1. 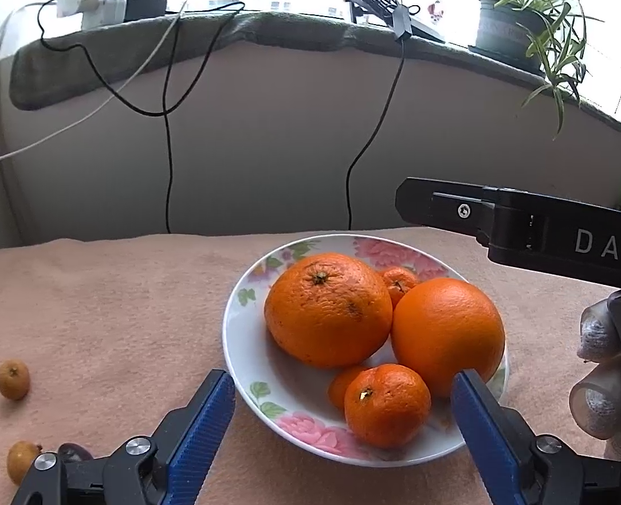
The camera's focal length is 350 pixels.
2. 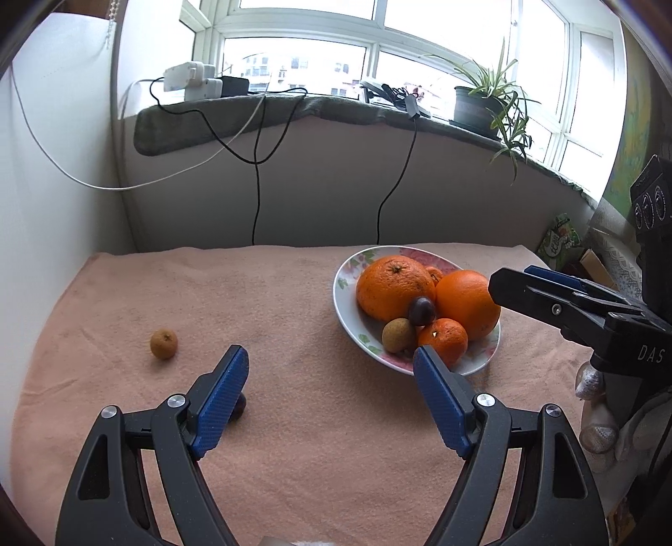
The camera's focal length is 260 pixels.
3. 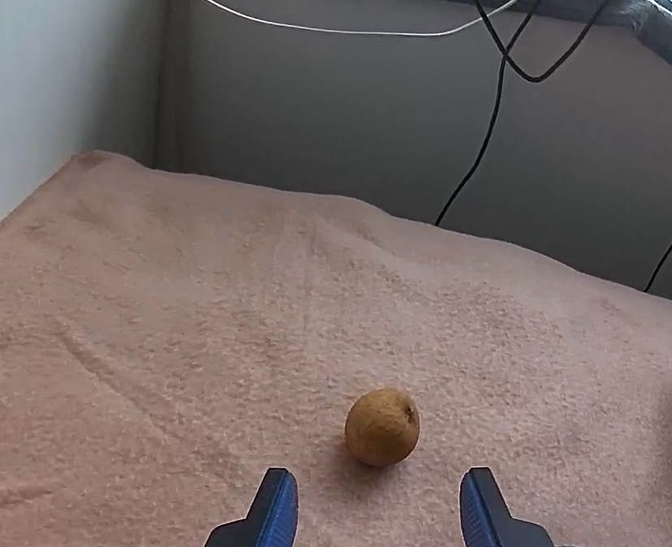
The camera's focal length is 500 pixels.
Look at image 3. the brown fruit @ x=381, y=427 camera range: 0.150 m.
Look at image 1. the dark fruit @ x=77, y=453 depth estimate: 0.129 m.
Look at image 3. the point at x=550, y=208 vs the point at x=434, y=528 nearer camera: The point at x=434, y=528.
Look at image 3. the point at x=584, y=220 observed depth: 0.422 m.
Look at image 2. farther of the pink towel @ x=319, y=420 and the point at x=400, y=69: The point at x=400, y=69.
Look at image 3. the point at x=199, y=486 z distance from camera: 0.139 m.
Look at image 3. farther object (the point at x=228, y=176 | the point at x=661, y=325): The point at x=228, y=176.
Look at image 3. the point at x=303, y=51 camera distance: 0.369 m.
